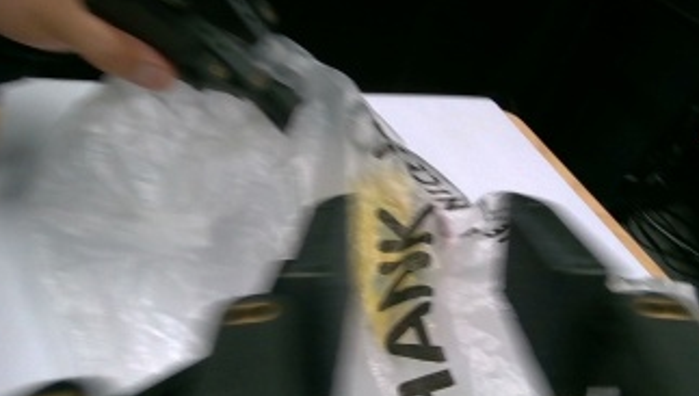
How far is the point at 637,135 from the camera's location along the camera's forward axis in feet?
5.063

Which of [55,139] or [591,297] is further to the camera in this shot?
[55,139]

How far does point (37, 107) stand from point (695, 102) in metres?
1.762

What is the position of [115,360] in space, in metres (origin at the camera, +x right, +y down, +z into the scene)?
(-0.122, 0.085, 0.256)

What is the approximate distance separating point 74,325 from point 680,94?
5.644 feet

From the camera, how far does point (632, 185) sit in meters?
1.650

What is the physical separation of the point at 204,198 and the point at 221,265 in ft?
0.168

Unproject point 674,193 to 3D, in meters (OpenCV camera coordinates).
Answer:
(1.305, -0.018, 1.779)

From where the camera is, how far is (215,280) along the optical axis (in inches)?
11.95

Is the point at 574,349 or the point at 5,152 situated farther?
the point at 5,152

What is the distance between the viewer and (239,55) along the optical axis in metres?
0.250

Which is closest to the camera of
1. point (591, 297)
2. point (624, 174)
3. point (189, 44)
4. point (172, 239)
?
point (591, 297)

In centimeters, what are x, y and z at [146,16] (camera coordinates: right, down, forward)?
(-9.5, -8.5, 22.9)

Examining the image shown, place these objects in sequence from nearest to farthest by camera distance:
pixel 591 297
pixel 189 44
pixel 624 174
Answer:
pixel 591 297 → pixel 189 44 → pixel 624 174

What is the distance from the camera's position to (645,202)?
177.8 cm

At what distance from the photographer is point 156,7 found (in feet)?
0.756

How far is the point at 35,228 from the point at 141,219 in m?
0.057

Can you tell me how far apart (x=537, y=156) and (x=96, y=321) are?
0.455 m

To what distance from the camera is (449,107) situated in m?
0.554

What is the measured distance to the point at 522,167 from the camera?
0.502m

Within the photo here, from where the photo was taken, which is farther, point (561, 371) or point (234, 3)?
point (234, 3)

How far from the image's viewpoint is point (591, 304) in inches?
2.77

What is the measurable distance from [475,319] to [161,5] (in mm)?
263
